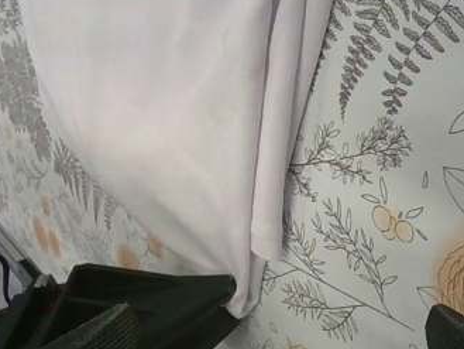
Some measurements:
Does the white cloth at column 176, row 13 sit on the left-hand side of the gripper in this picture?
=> yes
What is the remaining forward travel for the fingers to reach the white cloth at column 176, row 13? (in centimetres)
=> 14.3
